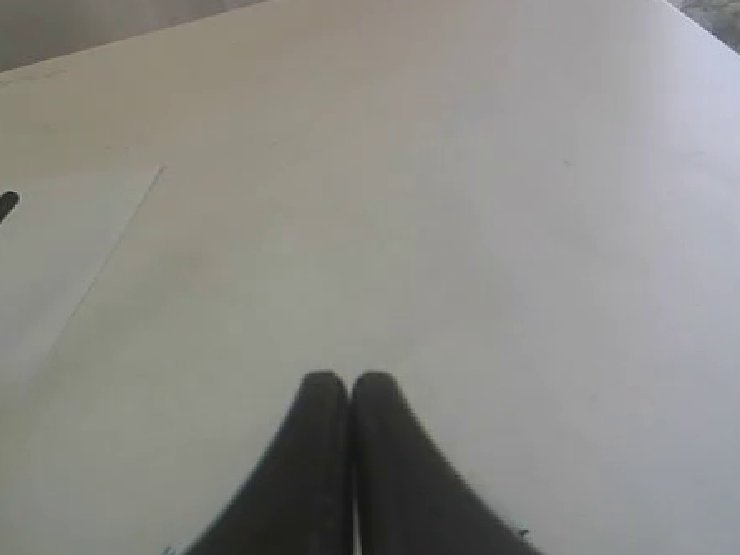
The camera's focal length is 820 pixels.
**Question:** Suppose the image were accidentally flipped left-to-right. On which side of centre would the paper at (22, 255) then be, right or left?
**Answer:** Right

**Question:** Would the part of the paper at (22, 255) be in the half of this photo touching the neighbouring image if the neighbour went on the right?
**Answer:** No

